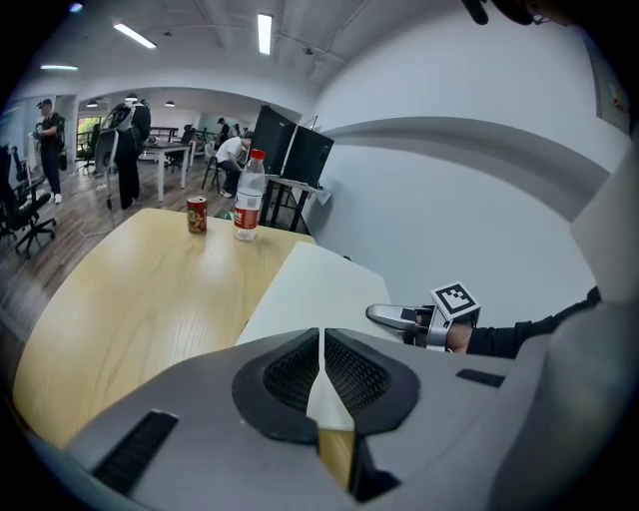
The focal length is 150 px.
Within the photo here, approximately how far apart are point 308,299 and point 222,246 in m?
0.263

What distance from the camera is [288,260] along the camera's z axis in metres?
0.288

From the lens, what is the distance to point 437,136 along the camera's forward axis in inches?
23.85

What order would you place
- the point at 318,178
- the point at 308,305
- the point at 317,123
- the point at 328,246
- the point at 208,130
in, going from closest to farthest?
the point at 308,305 → the point at 318,178 → the point at 328,246 → the point at 317,123 → the point at 208,130

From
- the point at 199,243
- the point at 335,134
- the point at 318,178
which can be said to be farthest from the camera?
the point at 335,134

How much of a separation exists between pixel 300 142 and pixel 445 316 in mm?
1452

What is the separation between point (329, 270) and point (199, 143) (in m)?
5.298

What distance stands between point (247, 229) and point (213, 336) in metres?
0.267

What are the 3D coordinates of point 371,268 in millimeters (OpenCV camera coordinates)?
(363, 105, 1010)

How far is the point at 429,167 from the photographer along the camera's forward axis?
674 millimetres

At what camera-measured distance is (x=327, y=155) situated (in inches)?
49.03

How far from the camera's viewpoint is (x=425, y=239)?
69.0cm

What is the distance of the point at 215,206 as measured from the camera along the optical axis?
183.8 centimetres

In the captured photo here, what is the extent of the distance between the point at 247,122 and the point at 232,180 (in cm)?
294.2

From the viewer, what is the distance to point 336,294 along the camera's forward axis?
0.262 meters

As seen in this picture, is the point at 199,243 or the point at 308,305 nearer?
the point at 308,305

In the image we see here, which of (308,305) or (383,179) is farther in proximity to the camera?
(383,179)

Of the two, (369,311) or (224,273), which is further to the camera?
(224,273)

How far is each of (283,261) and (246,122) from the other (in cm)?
526.6

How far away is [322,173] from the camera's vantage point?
203.7 cm

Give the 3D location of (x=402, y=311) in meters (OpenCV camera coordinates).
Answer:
(0.136, 0.095, 0.219)

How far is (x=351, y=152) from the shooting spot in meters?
1.418

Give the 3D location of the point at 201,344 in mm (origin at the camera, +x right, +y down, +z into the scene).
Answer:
(-168, 129, 162)
